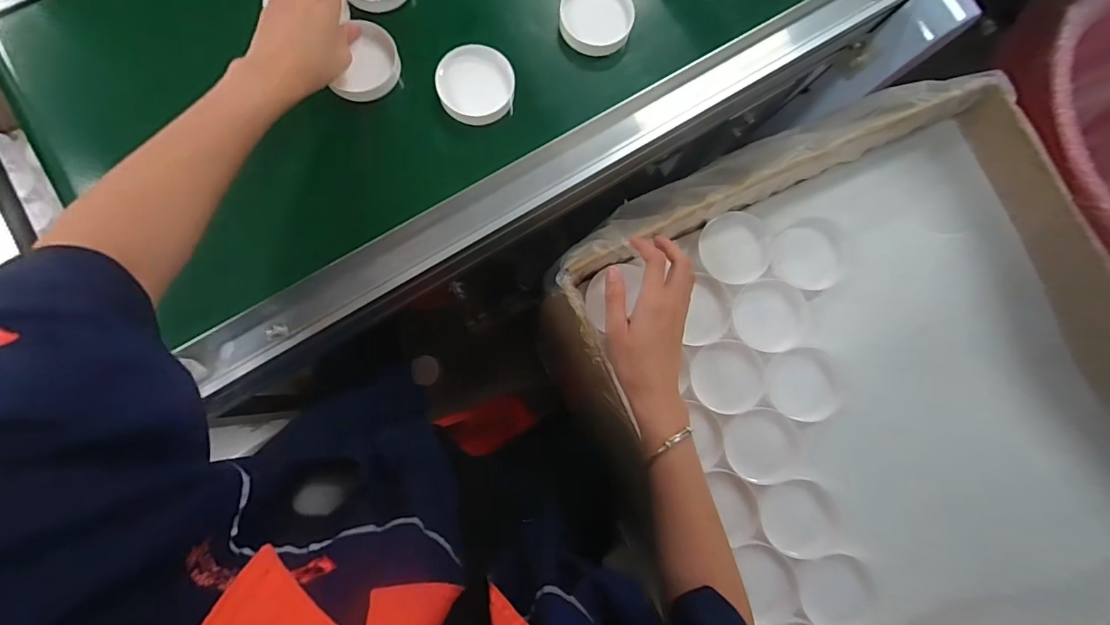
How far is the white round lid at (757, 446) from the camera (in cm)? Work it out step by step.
Edges: (723, 443), (801, 443)
Real size ≈ 8.1 cm
Apparent size = 801 - 723 = 78 px
Focal length ≈ 470 px
Depth = focal length · real size / apparent size = 470 · 8.1 / 78 = 48.8 cm
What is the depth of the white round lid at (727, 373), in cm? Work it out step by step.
Edges: (729, 339), (729, 415)
Real size ≈ 8.0 cm
Apparent size = 415 - 339 = 76 px
Depth = focal length · real size / apparent size = 470 · 8.0 / 76 = 49.5 cm
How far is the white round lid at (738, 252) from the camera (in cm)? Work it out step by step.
Edges: (733, 211), (733, 284)
Real size ≈ 7.9 cm
Apparent size = 284 - 211 = 73 px
Depth = focal length · real size / apparent size = 470 · 7.9 / 73 = 50.9 cm
